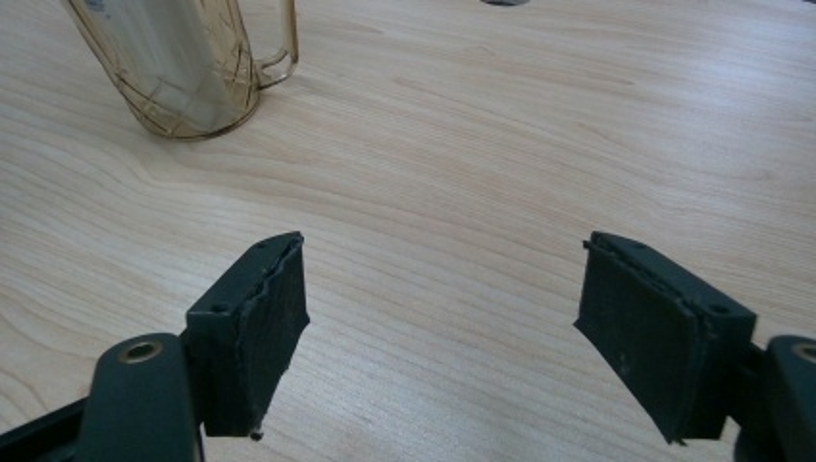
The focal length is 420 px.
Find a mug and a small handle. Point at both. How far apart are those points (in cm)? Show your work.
Mug: pixel (168, 43), depth ≈ 18.3 cm
Small handle: pixel (287, 51), depth ≈ 27.8 cm
Gap across the image ≈ 4.5 cm
Depth gap = 27.8 − 18.3 = 9.5 cm
Total distance = √(gap across the image² + depth gap²) = √(4.5² + 9.5²) = 10.5 cm
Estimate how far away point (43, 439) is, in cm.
5.8
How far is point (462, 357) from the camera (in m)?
0.15
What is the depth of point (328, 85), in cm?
26.4
